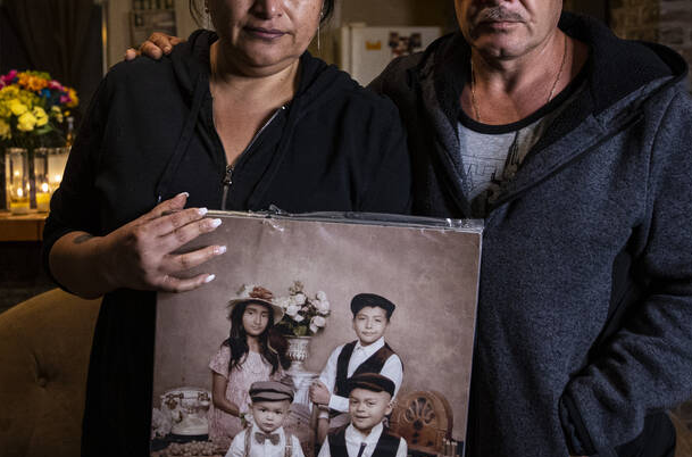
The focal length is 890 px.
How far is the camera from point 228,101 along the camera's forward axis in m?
1.36

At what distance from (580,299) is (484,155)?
10.0 inches

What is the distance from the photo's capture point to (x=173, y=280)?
1123mm

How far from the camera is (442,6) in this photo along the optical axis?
828cm

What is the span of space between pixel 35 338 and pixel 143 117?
124 cm

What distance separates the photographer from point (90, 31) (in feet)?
24.6

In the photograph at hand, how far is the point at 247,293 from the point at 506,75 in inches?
23.3

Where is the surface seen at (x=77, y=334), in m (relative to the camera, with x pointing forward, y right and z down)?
(2.38, -0.73, 0.29)

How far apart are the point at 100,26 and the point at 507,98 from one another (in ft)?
22.2

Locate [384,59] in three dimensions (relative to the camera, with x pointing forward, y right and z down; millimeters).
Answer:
(6803, 288, -1288)

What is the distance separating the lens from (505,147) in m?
1.41

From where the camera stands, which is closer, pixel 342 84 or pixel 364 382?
pixel 364 382

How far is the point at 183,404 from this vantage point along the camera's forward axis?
117 cm

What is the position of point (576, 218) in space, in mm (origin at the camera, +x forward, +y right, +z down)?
(1320, 324, -16)

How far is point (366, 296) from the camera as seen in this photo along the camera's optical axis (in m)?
1.14

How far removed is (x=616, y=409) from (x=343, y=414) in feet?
1.37

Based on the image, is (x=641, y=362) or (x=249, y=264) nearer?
(x=249, y=264)

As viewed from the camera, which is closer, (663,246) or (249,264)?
(249,264)

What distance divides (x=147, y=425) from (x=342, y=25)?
22.0ft

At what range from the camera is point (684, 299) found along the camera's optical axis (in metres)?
1.36

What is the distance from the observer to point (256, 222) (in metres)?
1.11
